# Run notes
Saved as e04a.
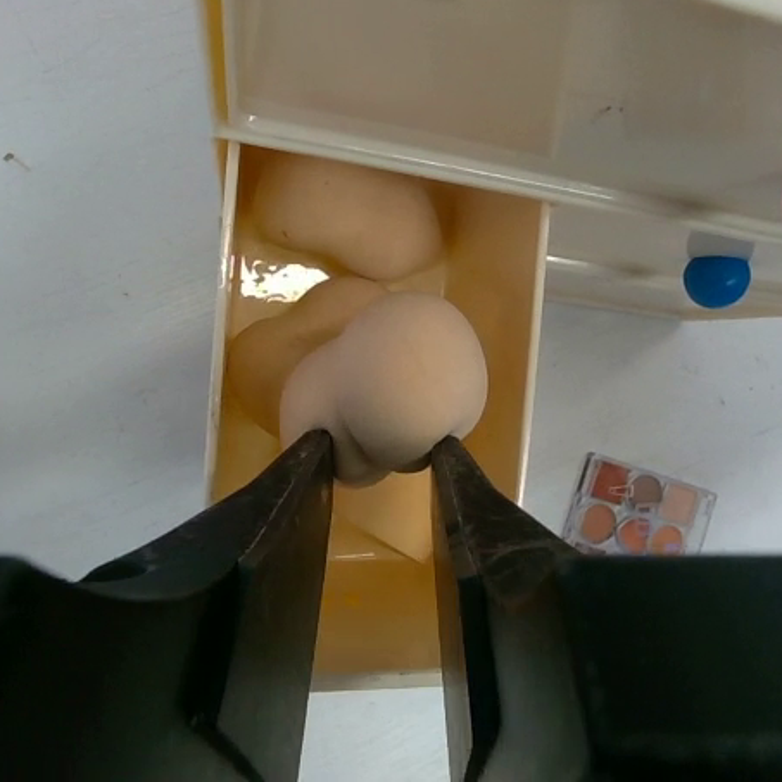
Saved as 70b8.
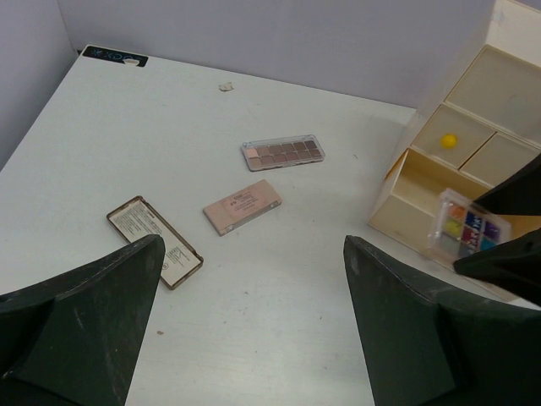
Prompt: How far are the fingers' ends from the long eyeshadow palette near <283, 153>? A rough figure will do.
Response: Around 0.40 m

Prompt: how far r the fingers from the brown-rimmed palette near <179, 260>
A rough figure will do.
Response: Around 0.27 m

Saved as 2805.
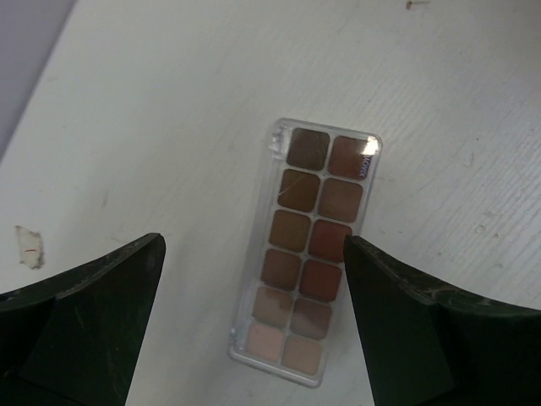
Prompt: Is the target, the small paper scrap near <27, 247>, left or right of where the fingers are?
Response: Left

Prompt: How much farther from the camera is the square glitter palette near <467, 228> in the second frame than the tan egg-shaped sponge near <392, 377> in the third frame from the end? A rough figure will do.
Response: 0.17 m

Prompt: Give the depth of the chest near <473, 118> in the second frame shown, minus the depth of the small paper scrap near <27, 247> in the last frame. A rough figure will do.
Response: 0.19 m

